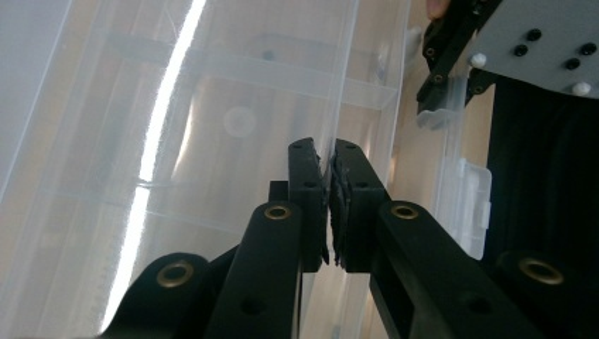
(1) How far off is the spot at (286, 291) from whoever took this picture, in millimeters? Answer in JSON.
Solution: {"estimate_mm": 53}
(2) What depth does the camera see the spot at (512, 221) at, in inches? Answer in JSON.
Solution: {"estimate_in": 12.0}
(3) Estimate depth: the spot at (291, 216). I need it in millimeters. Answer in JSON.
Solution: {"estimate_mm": 75}
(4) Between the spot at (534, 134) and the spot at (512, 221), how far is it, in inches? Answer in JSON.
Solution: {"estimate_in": 3.8}
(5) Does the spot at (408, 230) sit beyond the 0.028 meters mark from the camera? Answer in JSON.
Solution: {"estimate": true}
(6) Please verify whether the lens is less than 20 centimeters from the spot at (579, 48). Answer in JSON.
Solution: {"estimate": true}
